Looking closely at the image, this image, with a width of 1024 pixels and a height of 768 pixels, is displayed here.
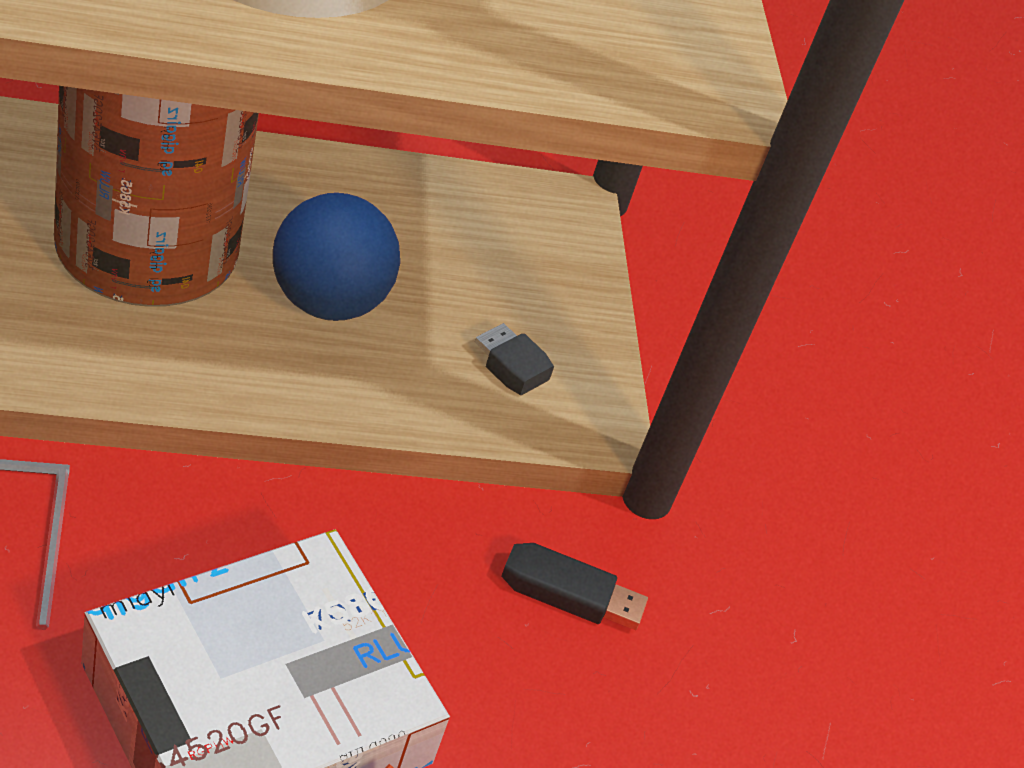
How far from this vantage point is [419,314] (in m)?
0.636

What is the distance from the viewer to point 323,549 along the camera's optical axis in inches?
21.06

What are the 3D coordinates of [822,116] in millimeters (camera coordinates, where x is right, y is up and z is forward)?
(87, 75, 479)

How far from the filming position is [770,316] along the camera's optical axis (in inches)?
27.51

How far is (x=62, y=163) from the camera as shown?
1.894 feet

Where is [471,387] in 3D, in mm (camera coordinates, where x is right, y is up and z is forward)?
(-15, -1, 617)

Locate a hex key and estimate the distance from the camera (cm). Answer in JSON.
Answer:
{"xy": [53, 528], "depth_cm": 54.9}

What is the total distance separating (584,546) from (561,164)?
0.673 ft

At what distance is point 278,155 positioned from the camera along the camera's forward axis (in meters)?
0.679

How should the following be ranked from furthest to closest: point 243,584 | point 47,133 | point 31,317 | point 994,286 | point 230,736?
point 994,286
point 47,133
point 31,317
point 243,584
point 230,736

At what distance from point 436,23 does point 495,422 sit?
0.524 feet

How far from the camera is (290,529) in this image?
0.573 metres

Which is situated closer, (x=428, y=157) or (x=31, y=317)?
(x=31, y=317)

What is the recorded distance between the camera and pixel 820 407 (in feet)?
2.195

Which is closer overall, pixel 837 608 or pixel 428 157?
pixel 837 608

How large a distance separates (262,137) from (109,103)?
14.6 centimetres

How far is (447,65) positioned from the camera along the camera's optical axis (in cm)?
49.1

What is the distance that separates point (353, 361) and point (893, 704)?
0.221m

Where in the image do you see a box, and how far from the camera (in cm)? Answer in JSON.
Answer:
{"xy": [263, 669], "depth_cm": 50.1}
